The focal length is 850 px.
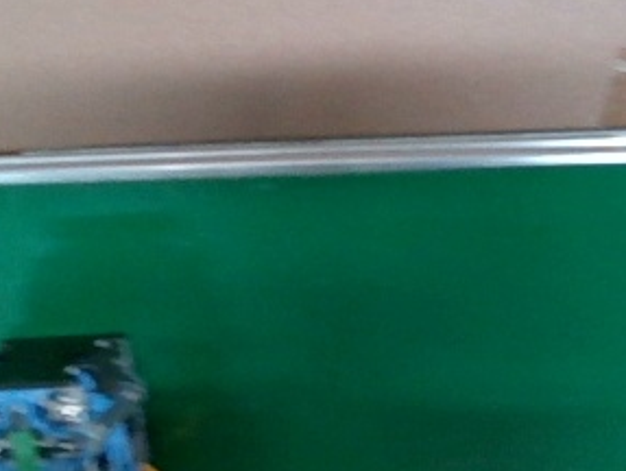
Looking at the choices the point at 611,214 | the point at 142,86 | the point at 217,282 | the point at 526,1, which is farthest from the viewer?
the point at 142,86

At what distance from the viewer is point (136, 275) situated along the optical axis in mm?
202

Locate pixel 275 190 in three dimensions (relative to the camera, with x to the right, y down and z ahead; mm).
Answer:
(-8, -10, 190)

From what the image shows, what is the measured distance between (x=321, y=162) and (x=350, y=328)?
0.04 metres

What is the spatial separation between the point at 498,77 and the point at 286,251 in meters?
0.09

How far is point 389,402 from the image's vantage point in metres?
0.20

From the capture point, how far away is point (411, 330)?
19.4cm

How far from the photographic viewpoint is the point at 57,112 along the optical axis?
0.27 meters

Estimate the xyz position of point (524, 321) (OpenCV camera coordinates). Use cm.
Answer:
(4.8, 2.0, 18.9)

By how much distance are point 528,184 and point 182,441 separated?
106 millimetres

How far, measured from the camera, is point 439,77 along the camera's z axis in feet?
0.80

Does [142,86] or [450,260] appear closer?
[450,260]

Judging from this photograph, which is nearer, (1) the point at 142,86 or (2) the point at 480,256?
(2) the point at 480,256

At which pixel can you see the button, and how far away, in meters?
[51, 461], 0.185 meters

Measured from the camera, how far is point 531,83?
239 millimetres

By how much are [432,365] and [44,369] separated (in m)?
0.09

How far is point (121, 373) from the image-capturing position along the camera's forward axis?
0.20 metres

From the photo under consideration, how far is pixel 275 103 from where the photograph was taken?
25.4 centimetres
